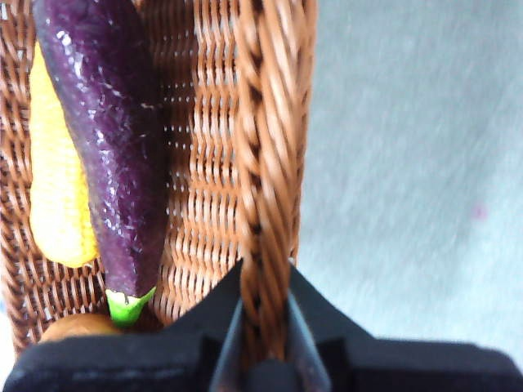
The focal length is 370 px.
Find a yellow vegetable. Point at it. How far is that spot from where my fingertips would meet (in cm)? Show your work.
Where the fingertips would meet: at (267, 265), depth ≈ 13.4 cm
Yellow vegetable: at (55, 196), depth ≈ 18.9 cm
Forward = object depth - fingertip depth = 18.9 - 13.4 = 5.5 cm
Right of the fingertips ≈ -10.8 cm
Down from the fingertips ≈ -2.5 cm
Total distance = sqrt(forward^2 + right^2 + down^2) = sqrt(5.5^2 + (-10.8)^2 + (-2.5)^2) = 12.4 cm
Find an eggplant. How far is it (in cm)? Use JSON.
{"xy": [110, 139], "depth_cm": 15.3}
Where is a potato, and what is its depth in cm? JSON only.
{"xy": [78, 327], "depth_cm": 21.1}
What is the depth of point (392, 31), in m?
0.30
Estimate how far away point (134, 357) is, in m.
0.05
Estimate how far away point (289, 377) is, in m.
0.08
